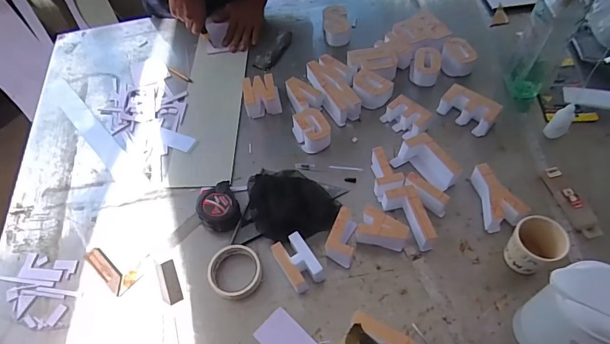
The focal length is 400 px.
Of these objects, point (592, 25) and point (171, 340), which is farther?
point (592, 25)

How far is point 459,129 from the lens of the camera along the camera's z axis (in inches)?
34.76

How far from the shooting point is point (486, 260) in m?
0.70

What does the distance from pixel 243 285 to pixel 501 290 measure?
434 mm

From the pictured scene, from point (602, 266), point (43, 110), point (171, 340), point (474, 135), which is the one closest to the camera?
point (602, 266)

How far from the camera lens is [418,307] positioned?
2.167 feet

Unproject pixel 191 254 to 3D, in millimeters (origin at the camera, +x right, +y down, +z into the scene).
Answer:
(-211, 154, 738)

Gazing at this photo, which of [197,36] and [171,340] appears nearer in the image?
[171,340]

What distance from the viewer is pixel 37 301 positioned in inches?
27.79

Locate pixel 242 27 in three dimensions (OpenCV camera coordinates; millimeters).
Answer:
(-167, -388, 1061)

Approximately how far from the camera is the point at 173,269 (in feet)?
2.39

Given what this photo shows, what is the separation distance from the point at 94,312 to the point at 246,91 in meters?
0.53

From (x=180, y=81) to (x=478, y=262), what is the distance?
0.79m

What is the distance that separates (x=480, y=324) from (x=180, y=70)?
875mm

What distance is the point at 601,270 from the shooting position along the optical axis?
1.608 feet

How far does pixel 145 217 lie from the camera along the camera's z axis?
78.8 centimetres

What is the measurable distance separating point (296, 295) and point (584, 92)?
81.4cm

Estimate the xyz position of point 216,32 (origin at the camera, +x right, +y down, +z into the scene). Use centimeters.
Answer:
(-23.7, -37.4, 105.7)

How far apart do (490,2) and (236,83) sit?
74.4 centimetres

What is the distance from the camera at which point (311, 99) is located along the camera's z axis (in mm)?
900

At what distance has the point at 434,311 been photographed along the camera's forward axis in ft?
2.15

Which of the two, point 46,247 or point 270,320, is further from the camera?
point 46,247

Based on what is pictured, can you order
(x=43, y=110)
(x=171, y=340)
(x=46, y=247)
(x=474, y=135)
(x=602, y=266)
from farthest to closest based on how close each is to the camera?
(x=43, y=110), (x=474, y=135), (x=46, y=247), (x=171, y=340), (x=602, y=266)
